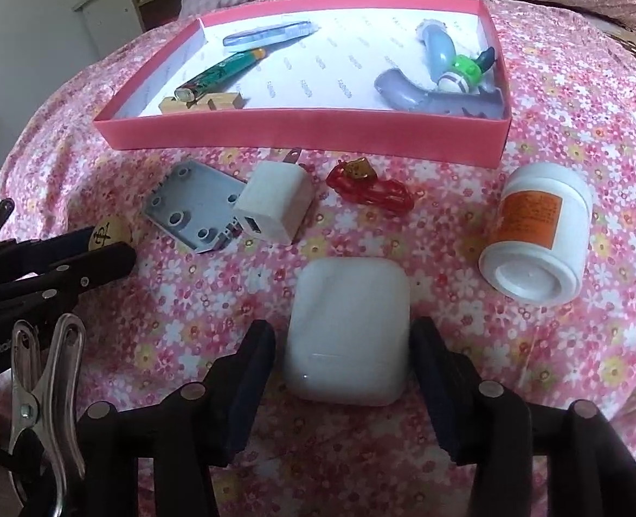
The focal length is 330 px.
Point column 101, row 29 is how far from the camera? 1024 millimeters.
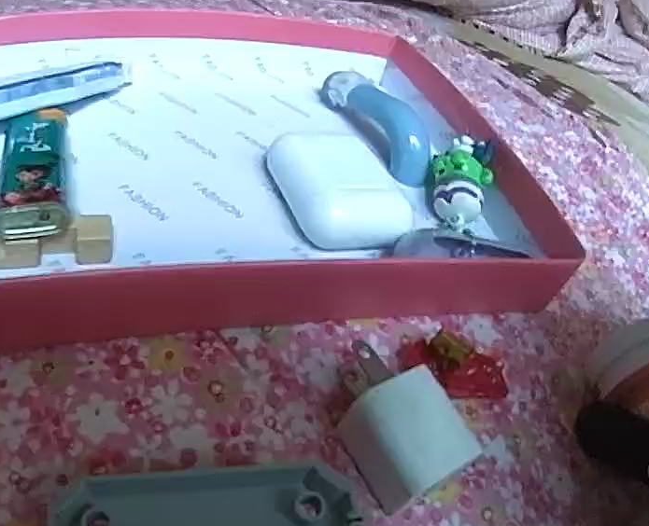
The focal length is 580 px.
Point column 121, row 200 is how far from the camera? 189 millimeters.
